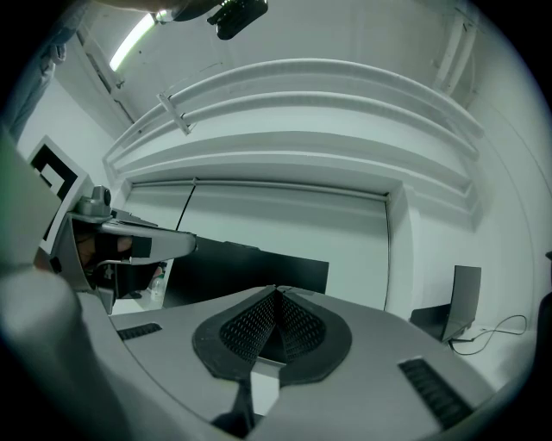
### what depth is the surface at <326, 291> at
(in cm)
70.7 cm

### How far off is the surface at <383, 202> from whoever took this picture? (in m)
0.835 m

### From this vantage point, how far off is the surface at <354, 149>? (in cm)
77.7 cm

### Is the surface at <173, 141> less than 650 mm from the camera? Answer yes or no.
no

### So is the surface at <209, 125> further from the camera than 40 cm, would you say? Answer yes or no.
yes

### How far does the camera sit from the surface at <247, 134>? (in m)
0.866 m

